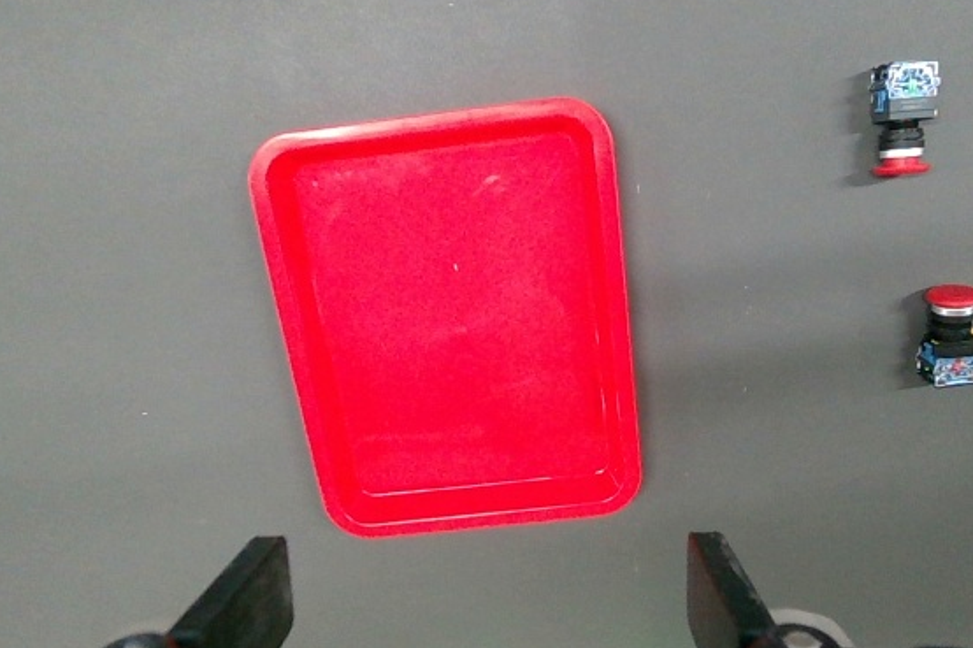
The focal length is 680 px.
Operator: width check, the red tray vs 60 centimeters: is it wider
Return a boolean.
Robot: False
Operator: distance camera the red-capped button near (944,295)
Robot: Maybe 52.0 centimeters.
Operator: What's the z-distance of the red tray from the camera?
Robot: It's about 52.6 centimeters away.
